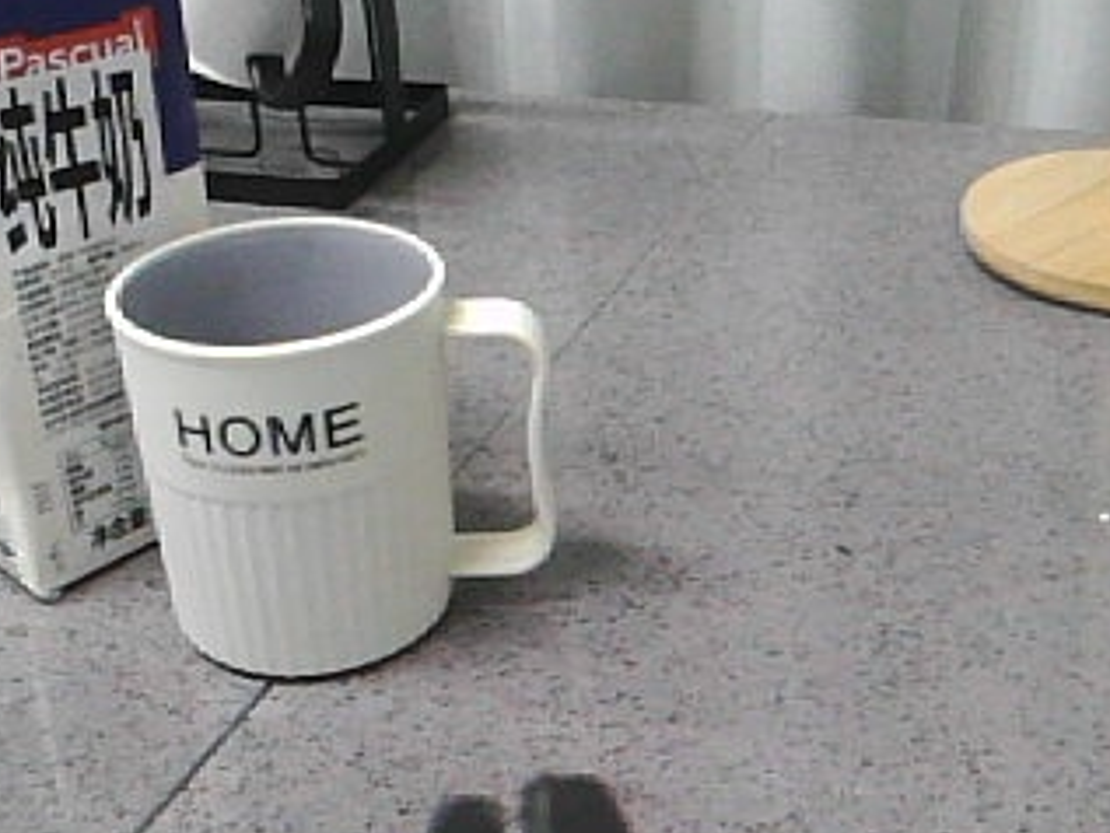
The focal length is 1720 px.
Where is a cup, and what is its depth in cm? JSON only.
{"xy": [288, 348], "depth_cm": 39.1}
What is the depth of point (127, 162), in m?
0.440
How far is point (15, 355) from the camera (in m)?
0.438
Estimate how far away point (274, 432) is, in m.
0.400
